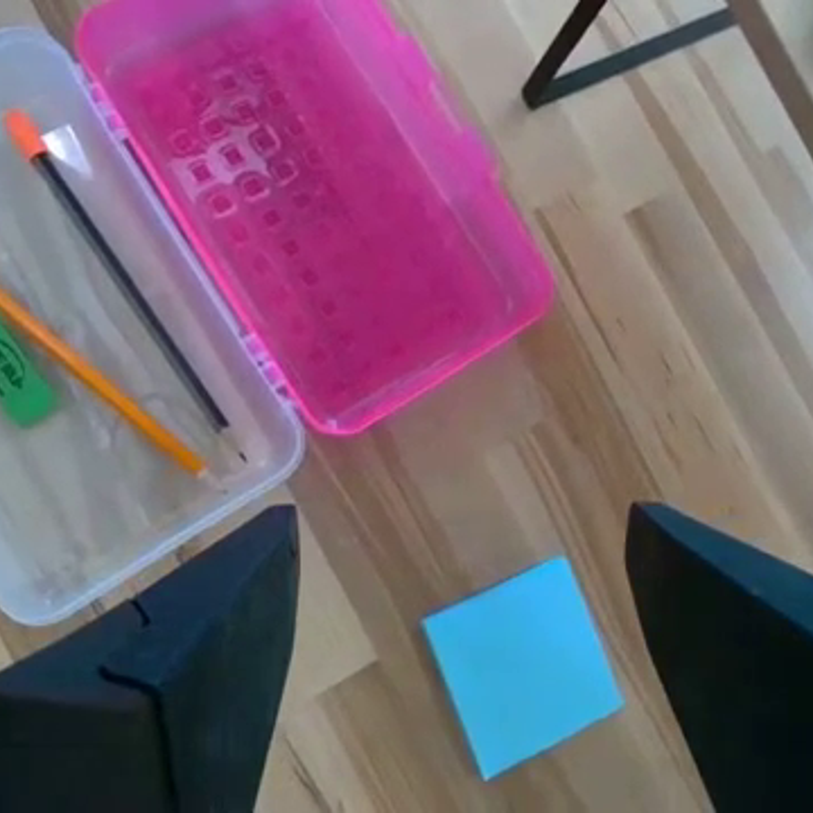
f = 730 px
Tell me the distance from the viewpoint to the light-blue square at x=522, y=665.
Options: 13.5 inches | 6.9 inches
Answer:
13.5 inches
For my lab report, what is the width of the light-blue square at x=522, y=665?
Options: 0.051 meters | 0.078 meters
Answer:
0.078 meters
